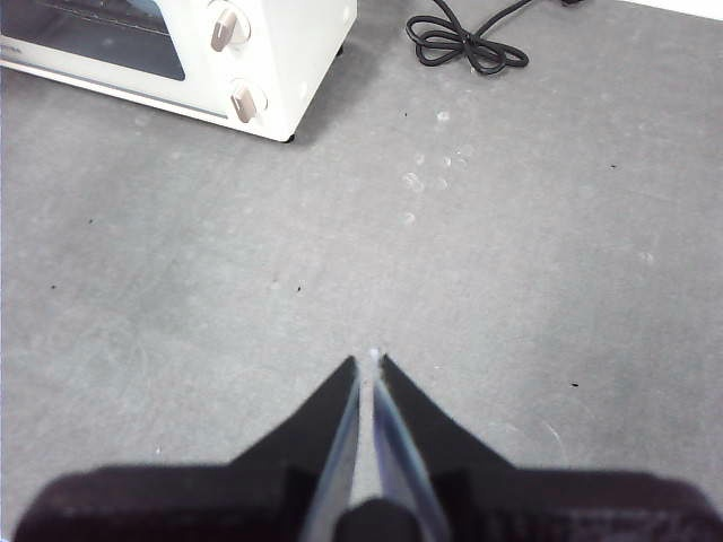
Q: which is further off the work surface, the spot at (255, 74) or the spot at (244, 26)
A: the spot at (244, 26)
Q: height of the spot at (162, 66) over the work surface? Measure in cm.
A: 8.3 cm
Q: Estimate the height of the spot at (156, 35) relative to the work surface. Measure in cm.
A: 11.7 cm
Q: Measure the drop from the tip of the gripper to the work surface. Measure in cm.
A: 28.1 cm
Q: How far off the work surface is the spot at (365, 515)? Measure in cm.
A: 31.4 cm
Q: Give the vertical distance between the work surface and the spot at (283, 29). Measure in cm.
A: 13.6 cm
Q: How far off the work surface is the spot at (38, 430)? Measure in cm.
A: 0.0 cm
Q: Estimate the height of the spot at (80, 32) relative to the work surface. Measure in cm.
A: 8.5 cm
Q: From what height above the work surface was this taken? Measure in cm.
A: 41.1 cm
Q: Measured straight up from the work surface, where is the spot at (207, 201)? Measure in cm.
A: 0.0 cm
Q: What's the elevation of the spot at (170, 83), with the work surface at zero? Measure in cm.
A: 6.5 cm
